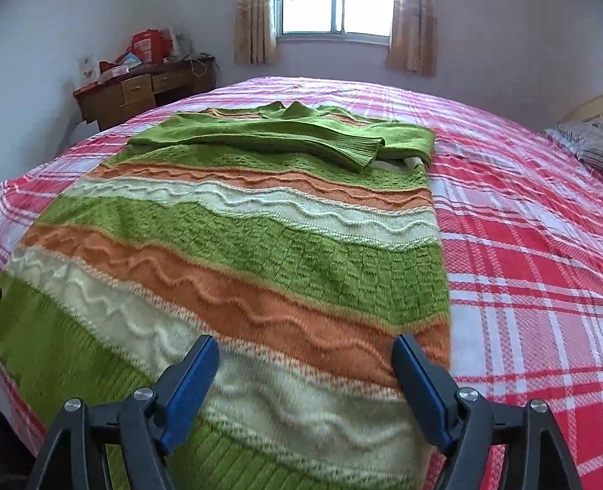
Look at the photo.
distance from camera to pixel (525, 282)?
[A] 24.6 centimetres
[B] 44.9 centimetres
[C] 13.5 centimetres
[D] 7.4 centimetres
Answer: C
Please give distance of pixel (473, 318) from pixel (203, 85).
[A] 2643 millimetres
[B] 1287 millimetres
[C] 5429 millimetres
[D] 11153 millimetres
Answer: A
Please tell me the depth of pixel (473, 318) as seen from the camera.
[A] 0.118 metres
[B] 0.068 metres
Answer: A
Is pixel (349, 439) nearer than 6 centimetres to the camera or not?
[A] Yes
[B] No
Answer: B
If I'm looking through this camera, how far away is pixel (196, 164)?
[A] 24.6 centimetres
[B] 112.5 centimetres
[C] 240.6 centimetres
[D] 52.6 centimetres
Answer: A
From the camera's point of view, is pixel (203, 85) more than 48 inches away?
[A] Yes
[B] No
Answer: A
